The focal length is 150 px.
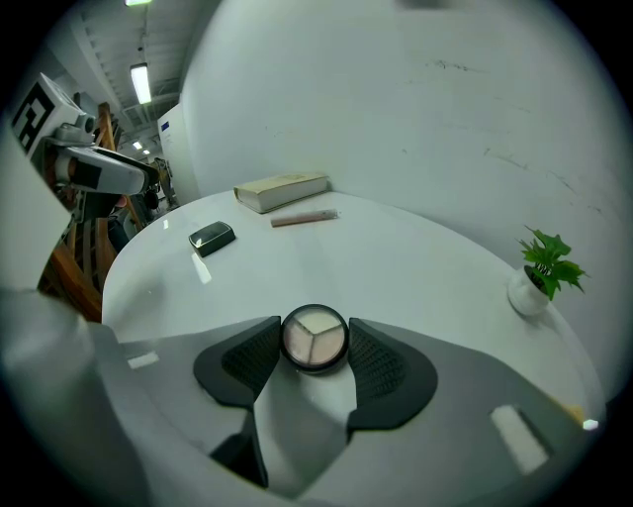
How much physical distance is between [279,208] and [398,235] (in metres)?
0.256

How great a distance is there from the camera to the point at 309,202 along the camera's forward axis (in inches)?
14.10

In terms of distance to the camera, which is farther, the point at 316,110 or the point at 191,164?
the point at 191,164

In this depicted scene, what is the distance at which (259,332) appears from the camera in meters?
0.070

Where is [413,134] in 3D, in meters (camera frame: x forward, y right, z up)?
(0.221, 0.191, 0.224)

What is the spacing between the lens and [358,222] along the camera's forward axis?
0.890 ft

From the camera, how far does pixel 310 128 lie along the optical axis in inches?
14.49

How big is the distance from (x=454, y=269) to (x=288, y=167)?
0.560m

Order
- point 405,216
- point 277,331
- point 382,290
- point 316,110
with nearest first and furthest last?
point 277,331
point 382,290
point 405,216
point 316,110

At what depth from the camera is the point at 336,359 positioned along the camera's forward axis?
0.088m

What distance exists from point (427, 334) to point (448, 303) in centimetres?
5.1

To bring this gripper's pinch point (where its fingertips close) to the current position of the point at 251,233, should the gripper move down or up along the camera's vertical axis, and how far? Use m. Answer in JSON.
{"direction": "up", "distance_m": 0.080}

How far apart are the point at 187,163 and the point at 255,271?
3.298 metres

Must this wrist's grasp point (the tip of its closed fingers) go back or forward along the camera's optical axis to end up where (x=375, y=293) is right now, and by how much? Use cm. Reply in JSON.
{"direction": "forward", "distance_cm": 4.2}

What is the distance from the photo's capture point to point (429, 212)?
274mm

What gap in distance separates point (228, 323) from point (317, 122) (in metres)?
0.482

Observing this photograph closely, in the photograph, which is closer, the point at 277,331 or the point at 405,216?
the point at 277,331

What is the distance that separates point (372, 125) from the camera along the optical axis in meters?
0.264

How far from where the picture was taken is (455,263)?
6.71 inches

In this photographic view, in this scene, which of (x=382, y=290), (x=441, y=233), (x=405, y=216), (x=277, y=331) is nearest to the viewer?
(x=277, y=331)

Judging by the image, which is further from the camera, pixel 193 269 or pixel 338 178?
pixel 338 178

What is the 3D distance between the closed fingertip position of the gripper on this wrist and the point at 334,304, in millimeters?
42

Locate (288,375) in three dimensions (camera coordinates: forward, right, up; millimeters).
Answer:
(88, -21, -92)

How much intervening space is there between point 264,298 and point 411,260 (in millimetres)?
190

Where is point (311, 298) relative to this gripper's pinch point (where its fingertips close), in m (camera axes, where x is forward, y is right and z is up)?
(0.041, 0.001, 0.002)

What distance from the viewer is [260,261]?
7.62 inches

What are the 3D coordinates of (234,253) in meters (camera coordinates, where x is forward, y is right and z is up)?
(0.210, -0.124, -0.007)
